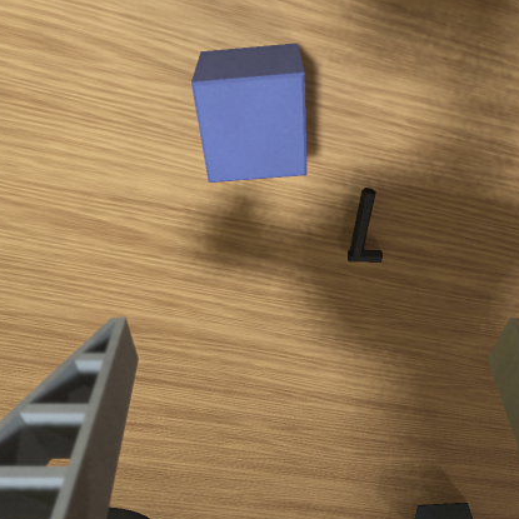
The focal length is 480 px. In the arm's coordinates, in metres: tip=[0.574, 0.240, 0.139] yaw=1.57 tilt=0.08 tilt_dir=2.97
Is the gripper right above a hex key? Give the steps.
Hex key: pixel (362, 230)
Where the gripper would land: (292, 153)
Gap right in the image ≈ 0.039 m
Gap up in the image ≈ -0.059 m
Image right, in the arm's axes = (cos(yaw), sin(yaw)) = (cos(1.57), sin(1.57)) = (0.001, 1.000)
Image up, in the arm's axes = (-sin(yaw), cos(yaw)) = (-1.000, 0.001)
Move = gap right * image right + gap up * image up = 0.039 * (0.001, 1.000) + (-0.059) * (-1.000, 0.001) = (0.059, 0.039) m
New position = tip + move = (0.574, 0.240) + (0.059, 0.039) = (0.633, 0.279) m
Distance to move = sqrt(0.059^2 + 0.039^2) = 0.071 m
Lined up (within 0.02 m)? 0.071 >= 0.02, so no
